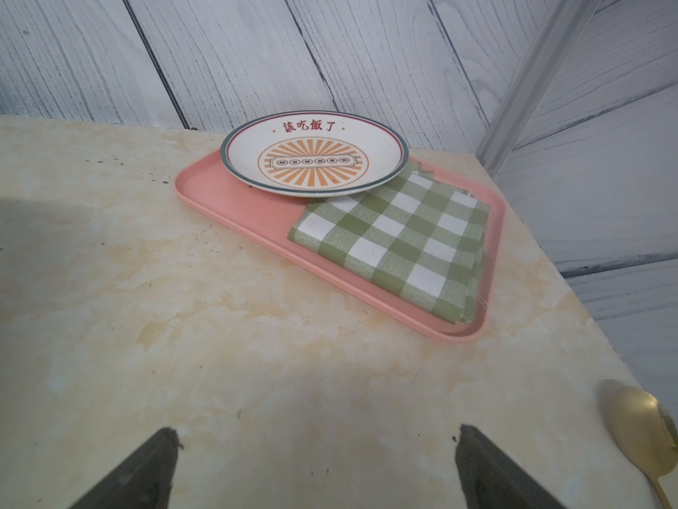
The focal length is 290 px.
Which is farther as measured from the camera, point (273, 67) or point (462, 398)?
point (273, 67)

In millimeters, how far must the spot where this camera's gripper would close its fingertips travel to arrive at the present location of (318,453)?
78

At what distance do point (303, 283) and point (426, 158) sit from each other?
28.5 cm

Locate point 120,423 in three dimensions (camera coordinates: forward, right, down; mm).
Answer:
(145, -121, 87)

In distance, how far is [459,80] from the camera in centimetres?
39.4

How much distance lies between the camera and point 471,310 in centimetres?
21.6

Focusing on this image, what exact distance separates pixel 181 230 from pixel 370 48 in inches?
11.87

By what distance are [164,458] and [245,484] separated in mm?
81

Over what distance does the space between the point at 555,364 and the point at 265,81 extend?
407mm

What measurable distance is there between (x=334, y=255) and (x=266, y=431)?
0.127 metres

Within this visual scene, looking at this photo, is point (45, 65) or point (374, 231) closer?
point (374, 231)

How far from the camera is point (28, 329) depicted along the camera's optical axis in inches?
6.63

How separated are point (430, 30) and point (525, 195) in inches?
9.17

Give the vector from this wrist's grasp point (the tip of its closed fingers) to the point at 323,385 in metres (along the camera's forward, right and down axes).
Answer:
(0.086, -0.004, 0.024)

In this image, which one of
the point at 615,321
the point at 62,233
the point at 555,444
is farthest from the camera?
the point at 615,321

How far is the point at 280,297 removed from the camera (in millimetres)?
215

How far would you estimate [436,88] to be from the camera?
1.303 feet

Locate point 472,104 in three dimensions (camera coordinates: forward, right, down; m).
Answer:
(0.415, 0.182, -0.191)

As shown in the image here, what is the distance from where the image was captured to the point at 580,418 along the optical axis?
194 mm

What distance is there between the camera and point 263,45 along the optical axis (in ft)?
1.135

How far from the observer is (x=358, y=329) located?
8.20 inches

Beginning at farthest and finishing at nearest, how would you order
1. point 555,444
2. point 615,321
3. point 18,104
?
point 18,104
point 615,321
point 555,444

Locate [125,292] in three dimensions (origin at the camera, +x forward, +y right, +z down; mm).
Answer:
(197, -157, 26)

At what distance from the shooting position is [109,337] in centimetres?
17.4

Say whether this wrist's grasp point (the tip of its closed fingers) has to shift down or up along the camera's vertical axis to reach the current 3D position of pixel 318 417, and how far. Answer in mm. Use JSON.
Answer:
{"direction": "down", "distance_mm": 36}

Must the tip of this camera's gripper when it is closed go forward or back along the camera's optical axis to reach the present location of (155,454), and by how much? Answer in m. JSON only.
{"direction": "back", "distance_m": 0.018}

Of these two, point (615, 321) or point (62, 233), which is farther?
point (615, 321)
